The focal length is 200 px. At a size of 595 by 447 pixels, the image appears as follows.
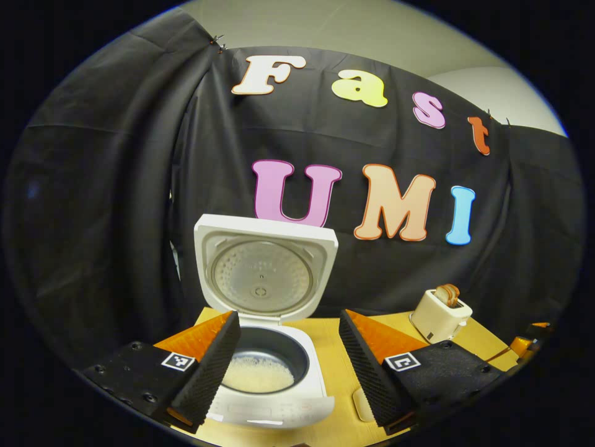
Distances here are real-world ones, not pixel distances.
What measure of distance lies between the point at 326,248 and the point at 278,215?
15.54 inches

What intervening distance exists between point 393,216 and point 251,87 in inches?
30.30

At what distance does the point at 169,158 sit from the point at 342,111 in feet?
2.008

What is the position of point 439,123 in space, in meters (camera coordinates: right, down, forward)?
(0.605, -0.481, 0.572)

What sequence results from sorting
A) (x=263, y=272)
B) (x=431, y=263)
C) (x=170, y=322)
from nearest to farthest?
(x=263, y=272), (x=170, y=322), (x=431, y=263)

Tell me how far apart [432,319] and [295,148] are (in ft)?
2.596

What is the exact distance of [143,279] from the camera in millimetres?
471

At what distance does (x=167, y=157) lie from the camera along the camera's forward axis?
495 mm

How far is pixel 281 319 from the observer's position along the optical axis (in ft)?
1.151

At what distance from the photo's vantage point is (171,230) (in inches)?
22.83

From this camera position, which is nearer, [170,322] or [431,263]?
[170,322]

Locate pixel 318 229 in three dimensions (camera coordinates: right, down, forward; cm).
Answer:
(3.2, 1.0, 29.6)

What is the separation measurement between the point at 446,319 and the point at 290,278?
1.690 ft

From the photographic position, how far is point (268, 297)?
1.090 ft

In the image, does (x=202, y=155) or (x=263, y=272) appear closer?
(x=263, y=272)

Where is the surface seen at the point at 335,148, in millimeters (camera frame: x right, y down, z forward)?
(128, -282, 610)

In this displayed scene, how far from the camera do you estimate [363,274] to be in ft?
2.319

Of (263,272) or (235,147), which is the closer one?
(263,272)

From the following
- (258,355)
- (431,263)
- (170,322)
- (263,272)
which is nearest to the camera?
(263,272)

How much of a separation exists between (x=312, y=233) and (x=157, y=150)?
1.804 ft

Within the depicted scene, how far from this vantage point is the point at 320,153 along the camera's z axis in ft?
2.015

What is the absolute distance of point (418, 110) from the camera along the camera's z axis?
572mm

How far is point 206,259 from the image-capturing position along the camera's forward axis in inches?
11.55
